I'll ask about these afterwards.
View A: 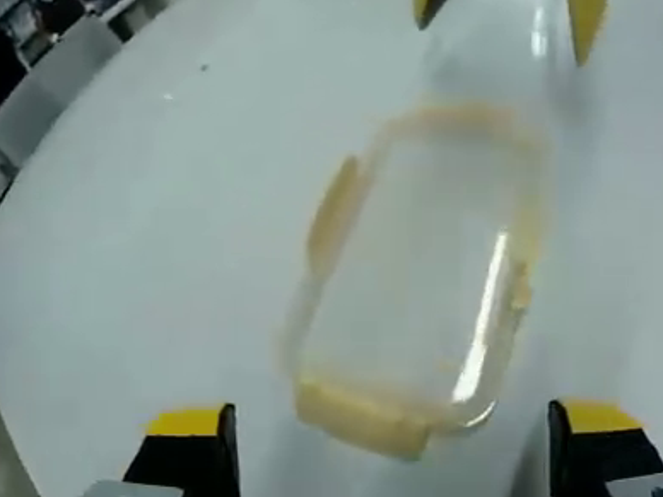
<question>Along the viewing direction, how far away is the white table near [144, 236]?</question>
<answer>27.6 cm.</answer>
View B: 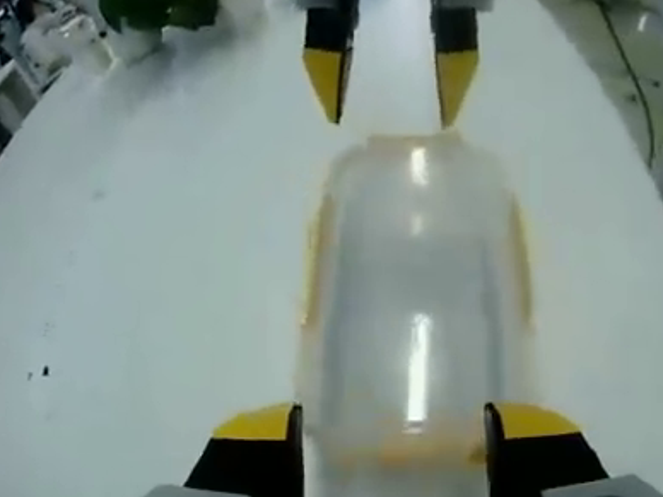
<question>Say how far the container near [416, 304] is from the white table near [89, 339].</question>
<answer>28.9 cm.</answer>
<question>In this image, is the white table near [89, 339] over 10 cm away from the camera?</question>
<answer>Yes.</answer>
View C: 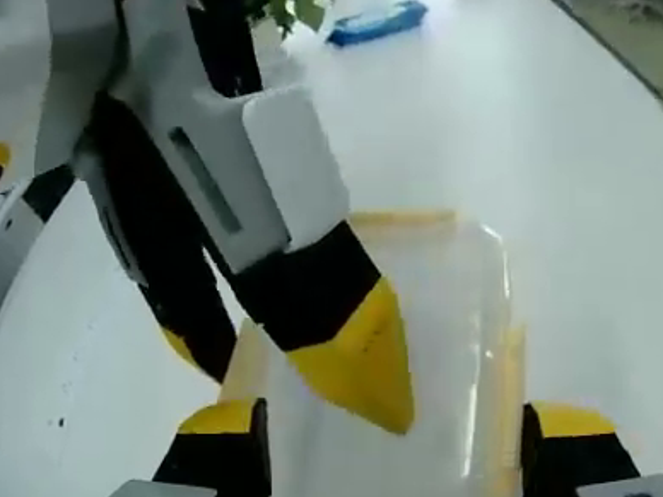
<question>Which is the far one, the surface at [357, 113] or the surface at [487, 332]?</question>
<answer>The surface at [357, 113].</answer>
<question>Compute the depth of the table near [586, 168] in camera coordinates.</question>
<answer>21.9 cm.</answer>
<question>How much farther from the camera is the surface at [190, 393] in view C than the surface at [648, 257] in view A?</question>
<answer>10.2 cm.</answer>
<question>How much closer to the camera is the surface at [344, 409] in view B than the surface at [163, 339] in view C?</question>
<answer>7.4 cm.</answer>
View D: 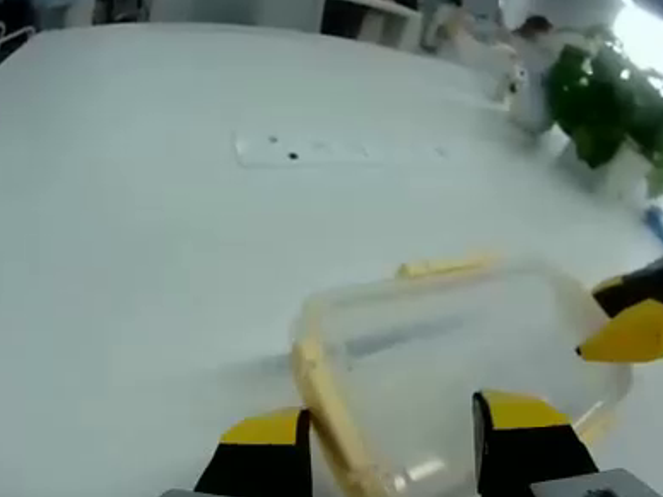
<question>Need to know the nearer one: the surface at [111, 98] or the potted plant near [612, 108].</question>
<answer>The surface at [111, 98].</answer>
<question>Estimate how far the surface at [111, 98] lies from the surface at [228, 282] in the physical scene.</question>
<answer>32.4 cm.</answer>
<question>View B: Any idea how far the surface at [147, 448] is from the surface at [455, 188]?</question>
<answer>31.7 cm.</answer>
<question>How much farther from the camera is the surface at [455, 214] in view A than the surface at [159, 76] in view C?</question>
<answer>12.7 cm.</answer>
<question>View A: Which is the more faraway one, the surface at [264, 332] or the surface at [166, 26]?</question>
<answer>The surface at [166, 26].</answer>
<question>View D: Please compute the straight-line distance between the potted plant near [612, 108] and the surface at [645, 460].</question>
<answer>52.9 cm.</answer>
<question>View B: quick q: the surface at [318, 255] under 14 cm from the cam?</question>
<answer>No.</answer>
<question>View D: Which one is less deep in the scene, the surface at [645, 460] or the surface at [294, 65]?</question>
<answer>The surface at [645, 460].</answer>
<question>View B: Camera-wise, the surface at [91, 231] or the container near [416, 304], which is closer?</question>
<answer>The container near [416, 304].</answer>
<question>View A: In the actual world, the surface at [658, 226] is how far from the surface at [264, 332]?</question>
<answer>23.2 cm.</answer>
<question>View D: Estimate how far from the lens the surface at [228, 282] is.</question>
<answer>22.5 cm.</answer>
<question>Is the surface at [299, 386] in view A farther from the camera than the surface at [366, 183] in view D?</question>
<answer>No.</answer>
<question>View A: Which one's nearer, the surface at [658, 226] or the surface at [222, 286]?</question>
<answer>The surface at [658, 226].</answer>
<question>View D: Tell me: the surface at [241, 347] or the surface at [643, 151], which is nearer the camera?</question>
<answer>The surface at [241, 347].</answer>
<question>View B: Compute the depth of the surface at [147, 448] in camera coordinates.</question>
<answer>21.6 cm.</answer>
